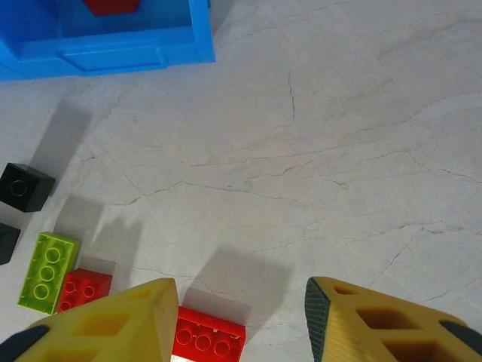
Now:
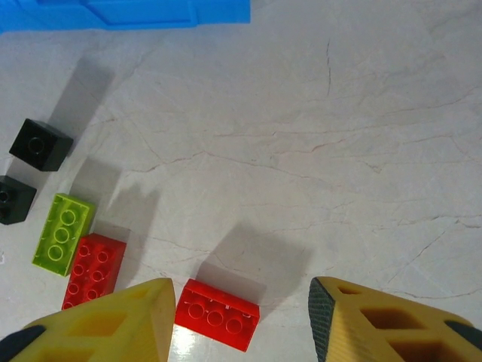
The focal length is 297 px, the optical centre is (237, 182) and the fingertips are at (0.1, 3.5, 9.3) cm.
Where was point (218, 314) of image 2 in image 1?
[205, 338]
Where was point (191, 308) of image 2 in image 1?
[179, 334]
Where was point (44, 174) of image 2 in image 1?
[27, 215]
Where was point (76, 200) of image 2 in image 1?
[60, 238]
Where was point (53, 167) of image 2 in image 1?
[36, 207]
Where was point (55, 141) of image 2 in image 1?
[37, 182]
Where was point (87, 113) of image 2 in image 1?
[68, 153]
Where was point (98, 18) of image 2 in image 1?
[73, 66]
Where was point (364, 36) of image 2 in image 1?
[320, 66]
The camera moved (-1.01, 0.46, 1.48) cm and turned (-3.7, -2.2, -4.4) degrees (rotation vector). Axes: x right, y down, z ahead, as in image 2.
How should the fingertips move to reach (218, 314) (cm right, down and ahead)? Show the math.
Match in image 1: (205, 338)
Lens distortion: small
Without the rotation = (205, 338) rotated by (3.7, 2.2, 4.4) degrees = (207, 311)
Parallax in x = 207 - 218 = -11 px
Pixels from centre = 207 - 237 = -30 px
Depth = (focal length * move right - pixels from centre * move ahead) / parallax = (297 * (-1.01) - (-30) * 1.48) / (-11) = (-299.97 - (-44.4)) / (-11) = -255.57 / (-11) = 23.2 cm
Right of the camera = (x - centre x) * depth / focal length = (218 - 237) * 23.2 / 297 = -1.5 cm
Down from the camera = (y - centre y) * depth / focal length = (314 - 182) * 23.2 / 297 = 10.3 cm
From the fingertips = (right, down, depth) - fingertips = (-1.5, 10.3, 23.2) - (0.1, 3.5, 9.3) = (-1.6, 6.8, 13.9) cm
If I closed now, would that point be between the fingertips? no
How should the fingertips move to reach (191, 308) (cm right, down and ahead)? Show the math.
Match in image 1: (179, 334)
Lens distortion: small
Without the rotation = (179, 334) rotated by (3.7, 2.2, 4.4) degrees = (182, 305)
Parallax in x = 182 - 191 = -9 px, too small to triangulate
Depth: about 23.3 cm
Right of the camera = (x - centre x) * depth / focal length = (191 - 237) * 23.3 / 297 = -3.6 cm
Down from the camera = (y - centre y) * depth / focal length = (308 - 182) * 23.3 / 297 = 9.9 cm
From the fingertips = (right, down, depth) - fingertips = (-3.6, 9.9, 23.3) - (0.1, 3.5, 9.3) = (-3.7, 6.4, 14.0) cm
If I closed now, would that point be between the fingertips? no
